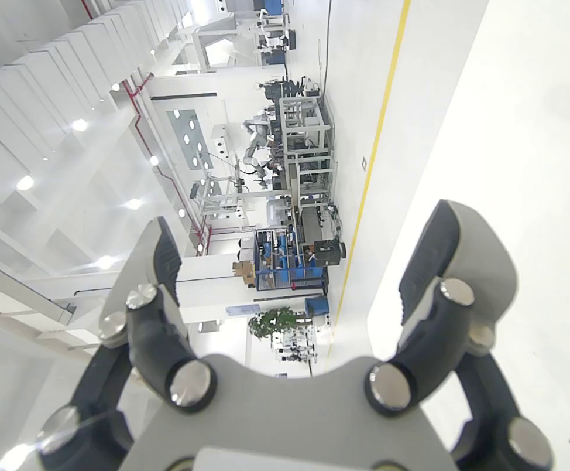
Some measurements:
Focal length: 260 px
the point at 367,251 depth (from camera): 10 ft
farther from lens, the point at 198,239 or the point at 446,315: the point at 198,239
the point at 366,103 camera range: 8 ft
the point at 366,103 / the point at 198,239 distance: 19 ft
